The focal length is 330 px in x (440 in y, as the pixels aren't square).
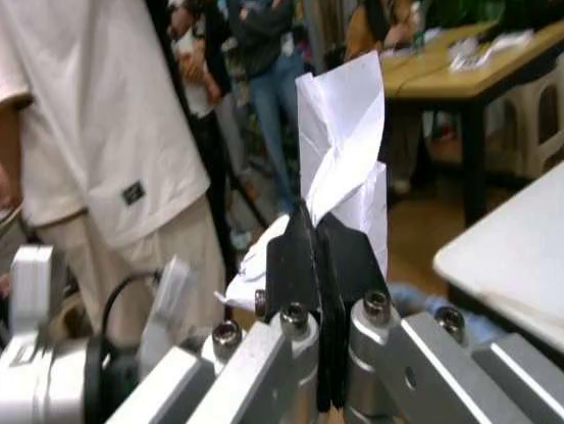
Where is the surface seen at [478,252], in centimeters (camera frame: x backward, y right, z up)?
(-43.4, 25.8, -4.0)

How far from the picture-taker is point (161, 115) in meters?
0.777

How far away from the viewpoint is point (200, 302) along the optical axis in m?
0.881

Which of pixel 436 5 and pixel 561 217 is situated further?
pixel 436 5

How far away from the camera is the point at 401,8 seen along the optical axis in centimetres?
191.1

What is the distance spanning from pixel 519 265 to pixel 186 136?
69.3cm

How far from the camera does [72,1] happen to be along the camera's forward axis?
2.206ft

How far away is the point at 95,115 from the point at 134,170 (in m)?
0.118

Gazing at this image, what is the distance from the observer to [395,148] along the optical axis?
212.6 cm

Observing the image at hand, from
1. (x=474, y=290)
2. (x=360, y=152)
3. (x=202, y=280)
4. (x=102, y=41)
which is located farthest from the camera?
(x=202, y=280)

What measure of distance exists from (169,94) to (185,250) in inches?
11.52

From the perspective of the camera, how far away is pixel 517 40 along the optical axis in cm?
119.3

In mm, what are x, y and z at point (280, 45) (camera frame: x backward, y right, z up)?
(-2089, -9, 784)

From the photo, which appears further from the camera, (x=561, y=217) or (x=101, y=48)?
(x=101, y=48)

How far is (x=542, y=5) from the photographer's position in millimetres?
1236

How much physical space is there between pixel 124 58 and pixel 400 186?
1764 mm

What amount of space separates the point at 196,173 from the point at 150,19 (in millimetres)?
292

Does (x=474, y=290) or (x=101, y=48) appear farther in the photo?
(x=101, y=48)

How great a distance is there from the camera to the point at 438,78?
1.194 m

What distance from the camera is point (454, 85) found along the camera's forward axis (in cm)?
107.7

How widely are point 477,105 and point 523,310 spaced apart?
0.854 metres

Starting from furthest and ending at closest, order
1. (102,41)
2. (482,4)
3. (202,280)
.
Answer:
(482,4), (202,280), (102,41)

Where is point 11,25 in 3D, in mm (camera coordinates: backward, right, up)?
(-681, -569, 294)
